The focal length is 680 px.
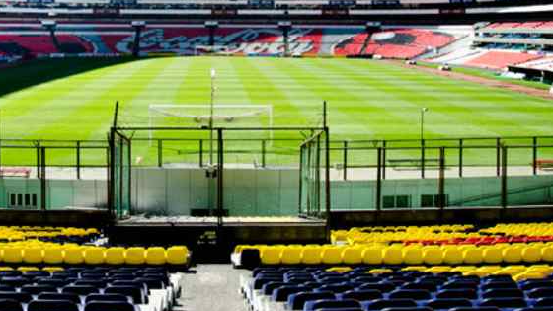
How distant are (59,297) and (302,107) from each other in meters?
32.1

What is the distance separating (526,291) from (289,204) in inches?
469

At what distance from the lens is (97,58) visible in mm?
71850

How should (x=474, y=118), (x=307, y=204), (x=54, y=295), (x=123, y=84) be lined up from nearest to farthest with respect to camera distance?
(x=54, y=295), (x=307, y=204), (x=474, y=118), (x=123, y=84)

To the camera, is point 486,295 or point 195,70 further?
point 195,70

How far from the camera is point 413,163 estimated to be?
24.0 m

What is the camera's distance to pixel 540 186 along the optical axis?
20.9m

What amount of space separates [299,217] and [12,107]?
2431 centimetres

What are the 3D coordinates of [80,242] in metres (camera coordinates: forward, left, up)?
(15.07, 4.39, -1.93)

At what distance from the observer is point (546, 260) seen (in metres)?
12.6

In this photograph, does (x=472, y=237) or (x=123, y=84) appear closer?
(x=472, y=237)

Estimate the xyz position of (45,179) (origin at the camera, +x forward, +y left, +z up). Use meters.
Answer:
(17.03, 5.90, -0.61)

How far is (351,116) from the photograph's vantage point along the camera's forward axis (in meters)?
34.5

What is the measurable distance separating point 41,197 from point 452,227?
1052 centimetres

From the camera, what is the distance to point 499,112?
1474 inches

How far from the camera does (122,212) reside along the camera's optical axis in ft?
57.7

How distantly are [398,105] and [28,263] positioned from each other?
30121 mm

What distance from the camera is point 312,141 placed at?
697 inches

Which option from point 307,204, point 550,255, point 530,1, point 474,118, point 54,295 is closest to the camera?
point 54,295

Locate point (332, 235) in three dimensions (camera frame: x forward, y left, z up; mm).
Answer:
(16432, -1267, -1848)

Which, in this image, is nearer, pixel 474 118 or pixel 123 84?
pixel 474 118

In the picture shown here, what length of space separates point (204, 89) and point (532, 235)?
106 ft

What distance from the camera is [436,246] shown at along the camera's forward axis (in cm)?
1266
